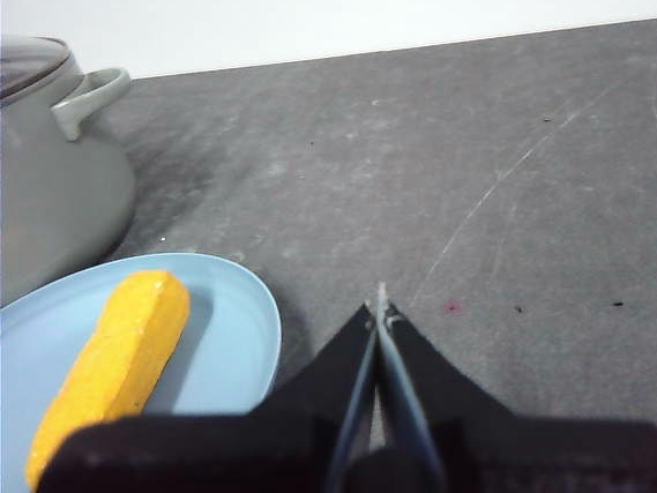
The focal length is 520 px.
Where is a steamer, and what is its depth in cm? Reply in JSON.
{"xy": [52, 194], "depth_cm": 32.6}
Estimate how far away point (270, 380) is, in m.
0.24
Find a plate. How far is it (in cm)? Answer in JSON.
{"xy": [237, 333], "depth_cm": 29.9}
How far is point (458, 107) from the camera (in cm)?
54.5
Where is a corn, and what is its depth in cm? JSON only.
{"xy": [117, 360], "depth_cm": 24.8}
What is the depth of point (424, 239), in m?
0.36
